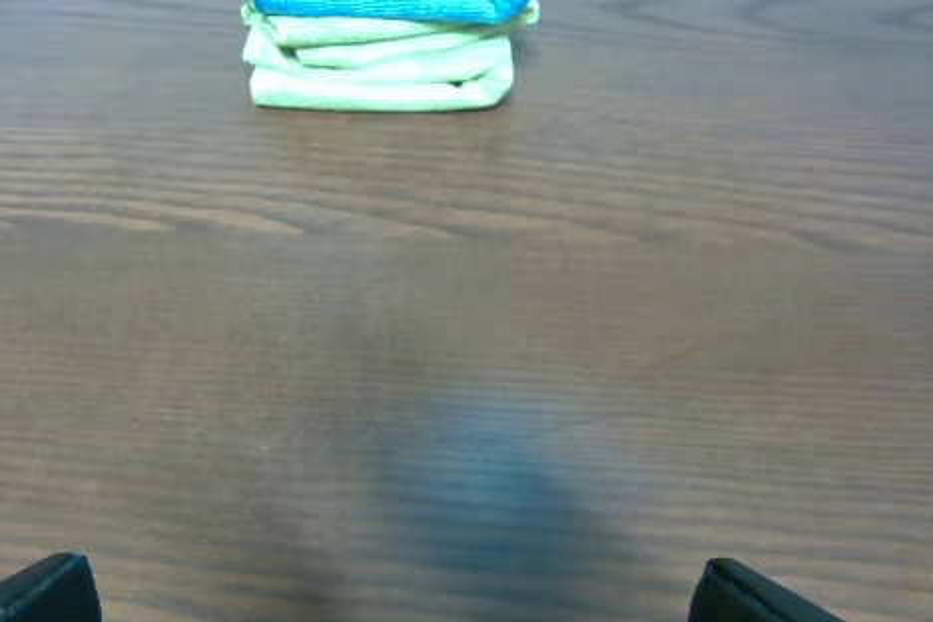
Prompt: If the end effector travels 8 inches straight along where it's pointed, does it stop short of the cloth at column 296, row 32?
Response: Yes

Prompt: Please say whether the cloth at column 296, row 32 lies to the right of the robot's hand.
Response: No

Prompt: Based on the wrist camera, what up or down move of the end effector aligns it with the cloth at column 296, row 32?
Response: Offset is 3.1 inches up.

